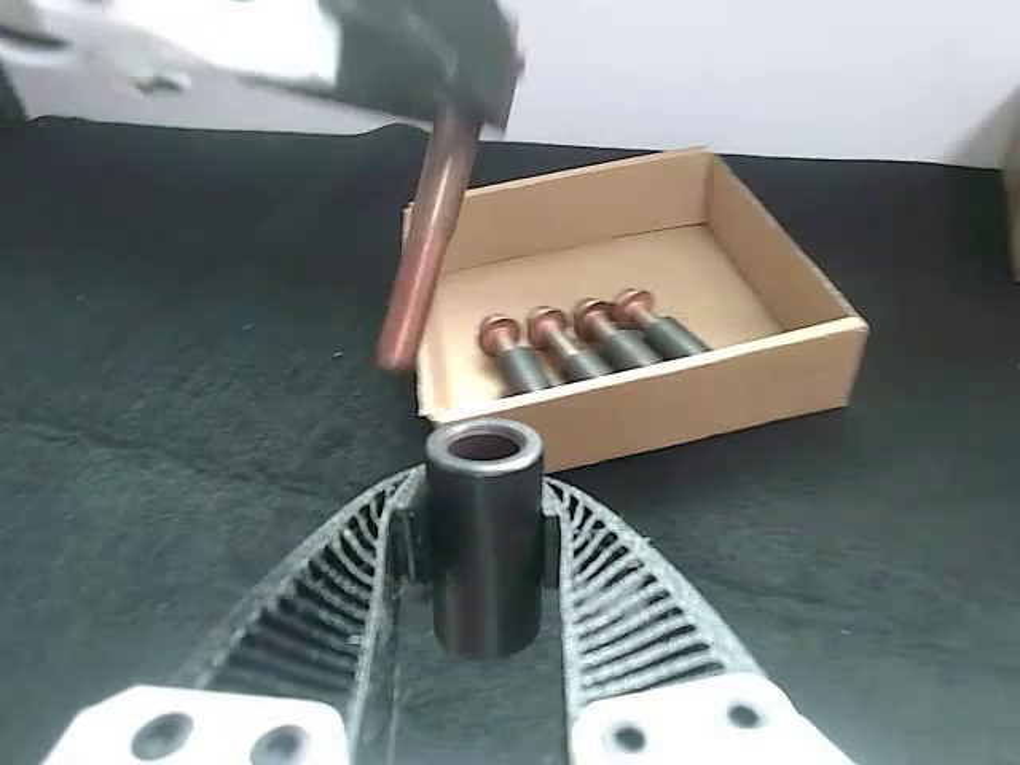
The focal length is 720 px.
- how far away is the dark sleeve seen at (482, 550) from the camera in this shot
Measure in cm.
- I'd say 12.1 centimeters.
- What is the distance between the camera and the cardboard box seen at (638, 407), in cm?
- I'd say 26.0 centimeters.
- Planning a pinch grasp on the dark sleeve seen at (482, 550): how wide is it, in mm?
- It measures about 20 millimeters.
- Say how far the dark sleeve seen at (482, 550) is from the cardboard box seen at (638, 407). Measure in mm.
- Approximately 150 millimeters.
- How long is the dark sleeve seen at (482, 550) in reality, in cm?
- It comes to about 4.2 centimeters.
